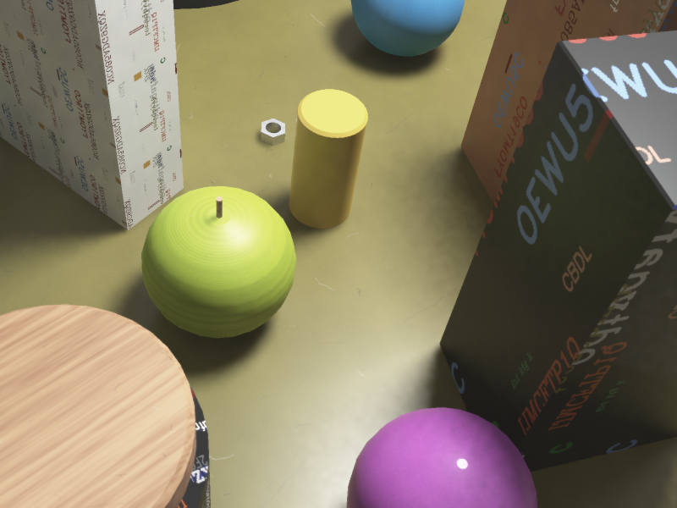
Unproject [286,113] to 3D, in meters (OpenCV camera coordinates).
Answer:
(-0.029, -0.078, 0.454)

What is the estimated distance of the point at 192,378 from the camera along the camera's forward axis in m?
0.345

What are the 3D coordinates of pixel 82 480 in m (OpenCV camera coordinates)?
(-0.063, 0.056, 0.201)

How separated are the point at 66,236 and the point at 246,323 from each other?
11.1cm

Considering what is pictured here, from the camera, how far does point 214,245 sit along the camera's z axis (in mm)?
317

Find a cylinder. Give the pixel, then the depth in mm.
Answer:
[327, 157], 364 mm

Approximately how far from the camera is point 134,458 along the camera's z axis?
206 millimetres

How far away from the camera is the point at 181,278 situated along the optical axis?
1.040ft

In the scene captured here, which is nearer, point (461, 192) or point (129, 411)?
point (129, 411)

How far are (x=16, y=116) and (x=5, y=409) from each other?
0.221m

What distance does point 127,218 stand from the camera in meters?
0.383

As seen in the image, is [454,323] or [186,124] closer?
[454,323]

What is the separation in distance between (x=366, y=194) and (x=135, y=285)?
0.127 m

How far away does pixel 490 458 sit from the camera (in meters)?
0.266

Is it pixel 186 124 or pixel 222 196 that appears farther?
pixel 186 124

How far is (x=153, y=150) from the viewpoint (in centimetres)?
37.0

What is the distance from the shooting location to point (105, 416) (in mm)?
212

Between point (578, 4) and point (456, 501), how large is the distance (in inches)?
7.93
